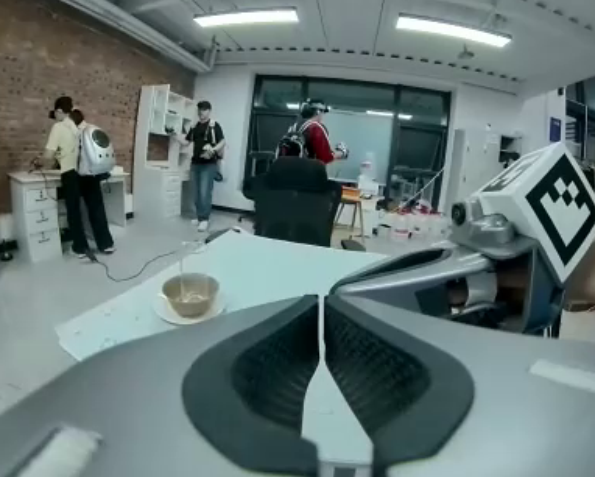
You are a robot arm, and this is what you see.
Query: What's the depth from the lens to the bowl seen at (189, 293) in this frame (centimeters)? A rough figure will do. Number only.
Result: 51
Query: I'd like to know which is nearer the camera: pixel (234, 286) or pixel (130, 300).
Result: pixel (130, 300)
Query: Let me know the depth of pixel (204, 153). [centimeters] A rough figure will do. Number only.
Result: 280
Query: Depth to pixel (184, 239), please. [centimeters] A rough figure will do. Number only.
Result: 272
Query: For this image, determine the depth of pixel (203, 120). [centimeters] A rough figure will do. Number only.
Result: 276
